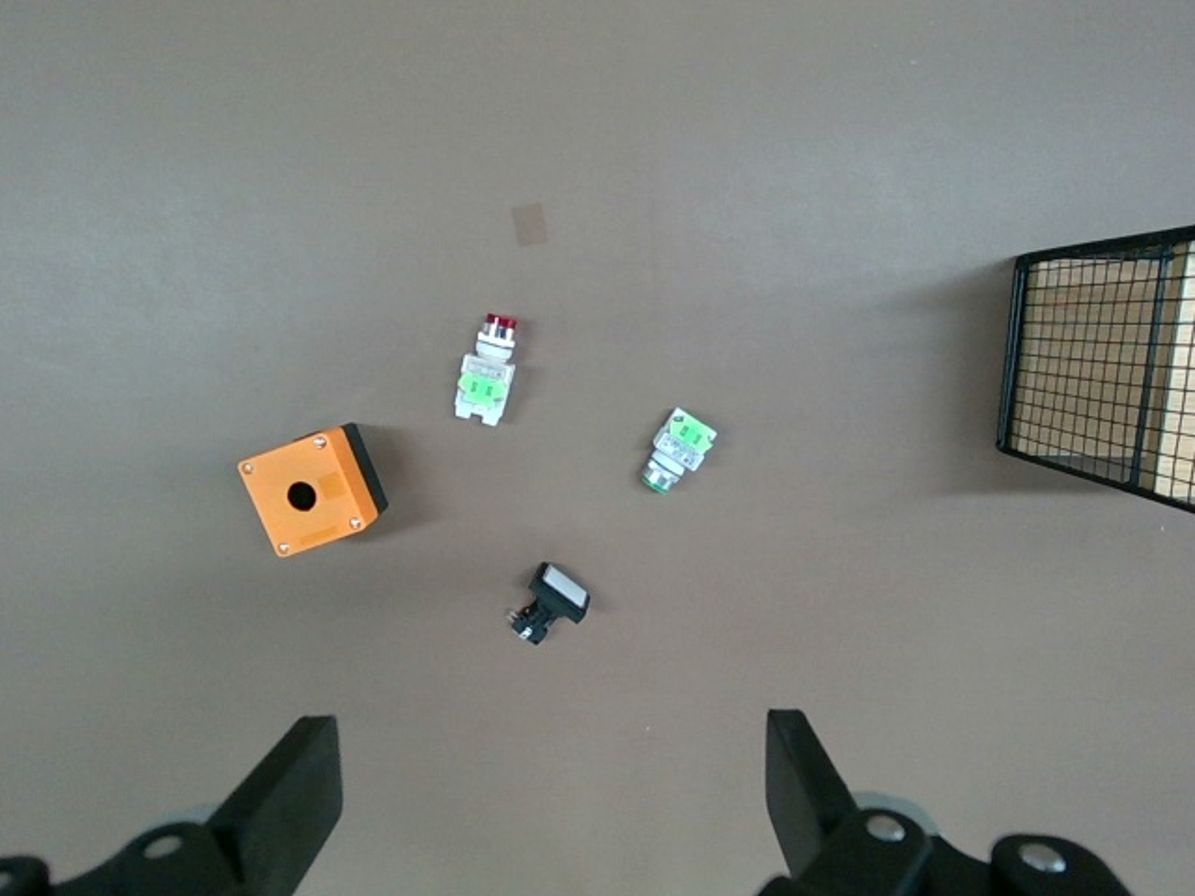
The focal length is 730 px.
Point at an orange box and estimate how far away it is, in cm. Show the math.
Location: (318, 493)
Edge pixels: (296, 442), (334, 541)
Apparent size = sqrt((334 - 296)^2 + (541 - 442)^2) = 106 px
Physical size: about 7.8 cm
Distance = focal length * physical size / apparent size = 730 * 7.8 / 106 = 53.7 cm
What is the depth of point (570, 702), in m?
0.62
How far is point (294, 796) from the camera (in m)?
0.13
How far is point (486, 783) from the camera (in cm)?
63.9
